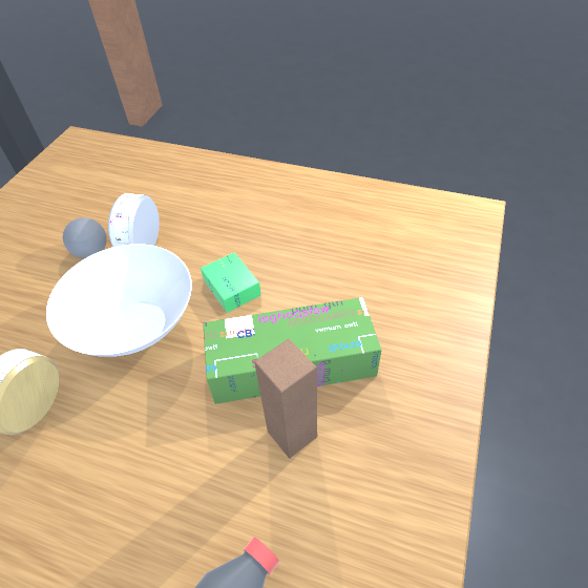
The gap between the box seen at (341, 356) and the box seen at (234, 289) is 5.1 centimetres.
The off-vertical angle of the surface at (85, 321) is 40°.
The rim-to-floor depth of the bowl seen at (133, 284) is 6.0 centimetres.
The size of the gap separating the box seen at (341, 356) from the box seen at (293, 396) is 2.5 centimetres.
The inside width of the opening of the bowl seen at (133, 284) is 16.2 centimetres.
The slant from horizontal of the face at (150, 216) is 90°.
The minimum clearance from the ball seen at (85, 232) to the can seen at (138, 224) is 2.5 centimetres.
